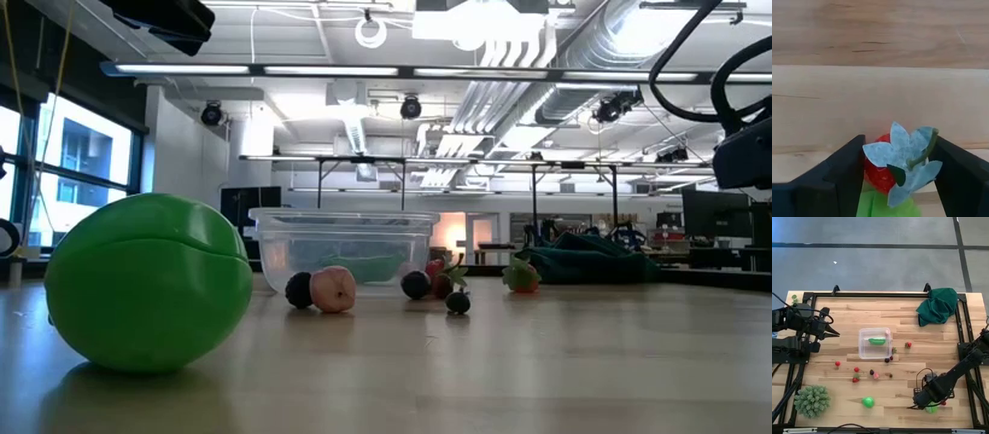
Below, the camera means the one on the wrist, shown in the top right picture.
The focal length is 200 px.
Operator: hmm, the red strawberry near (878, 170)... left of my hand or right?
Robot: left
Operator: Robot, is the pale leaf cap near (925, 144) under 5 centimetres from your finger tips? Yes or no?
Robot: Yes.
